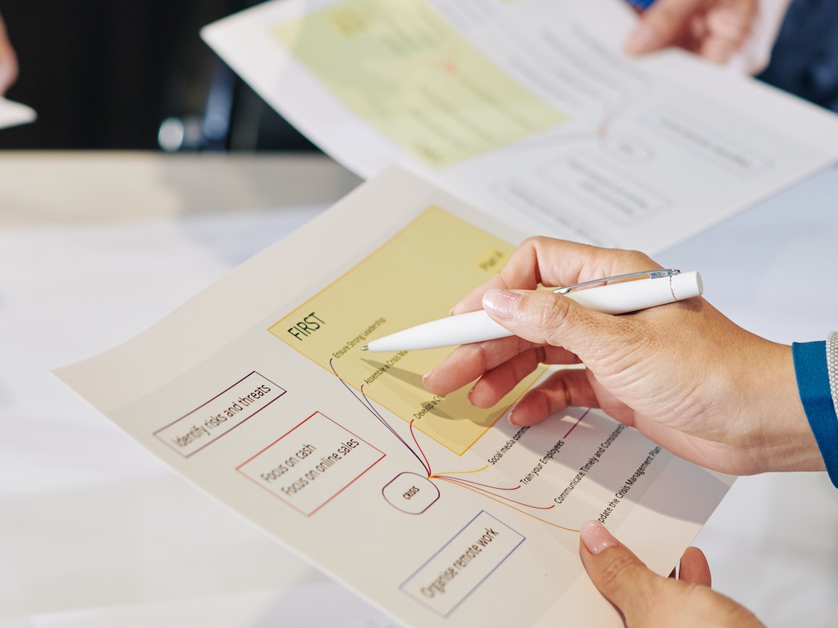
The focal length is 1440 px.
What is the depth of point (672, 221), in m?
0.762
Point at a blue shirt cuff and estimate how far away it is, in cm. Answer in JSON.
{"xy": [823, 412], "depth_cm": 57.9}
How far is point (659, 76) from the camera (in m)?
0.878
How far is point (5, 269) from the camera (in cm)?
87.0
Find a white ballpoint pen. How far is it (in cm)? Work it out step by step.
Position in the image: (581, 293)
Opposite edges: (363, 348), (698, 278)
Size in the image = sqrt((698 - 363)**2 + (348 - 278)**2) = 342 px
Physical size ~ 13.9 cm
Distance = focal length * physical size / size in the image = 1440 * 13.9 / 342 = 58.5 cm
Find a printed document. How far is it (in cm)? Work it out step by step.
Position in the image: (395, 437)
Opposite edges: (197, 297), (616, 618)
Size in the image = sqrt((616 - 197)**2 + (618 - 297)**2) = 528 px
Physical size ~ 21.5 cm
Distance = focal length * physical size / size in the image = 1440 * 21.5 / 528 = 58.6 cm
